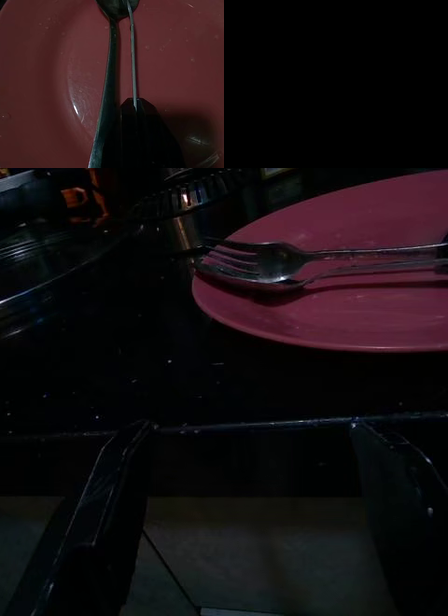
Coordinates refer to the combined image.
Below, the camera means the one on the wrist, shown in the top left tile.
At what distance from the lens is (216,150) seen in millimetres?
118

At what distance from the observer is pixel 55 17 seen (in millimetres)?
127

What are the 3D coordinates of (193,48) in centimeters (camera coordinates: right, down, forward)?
(6.0, -2.7, 13.7)

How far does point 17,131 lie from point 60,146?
0.081 feet

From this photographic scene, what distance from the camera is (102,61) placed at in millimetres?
120

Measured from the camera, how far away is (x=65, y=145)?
108 mm

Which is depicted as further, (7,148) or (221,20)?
(221,20)

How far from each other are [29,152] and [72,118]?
27 mm

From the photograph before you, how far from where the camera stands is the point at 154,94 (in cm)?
11.9

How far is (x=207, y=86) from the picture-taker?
13.2 centimetres

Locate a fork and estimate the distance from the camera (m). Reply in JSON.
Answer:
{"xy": [133, 50], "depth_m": 0.124}

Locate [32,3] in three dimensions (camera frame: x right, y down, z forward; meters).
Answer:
(-0.049, -0.050, 0.117)

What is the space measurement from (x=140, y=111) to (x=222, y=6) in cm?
10.0

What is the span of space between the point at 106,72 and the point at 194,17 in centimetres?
8.0

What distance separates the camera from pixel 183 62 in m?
0.13

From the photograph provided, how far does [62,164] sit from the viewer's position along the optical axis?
0.351ft

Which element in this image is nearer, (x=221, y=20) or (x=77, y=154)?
(x=77, y=154)

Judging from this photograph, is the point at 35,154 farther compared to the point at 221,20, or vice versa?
the point at 221,20

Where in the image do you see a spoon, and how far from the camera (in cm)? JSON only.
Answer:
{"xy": [112, 36], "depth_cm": 12.6}
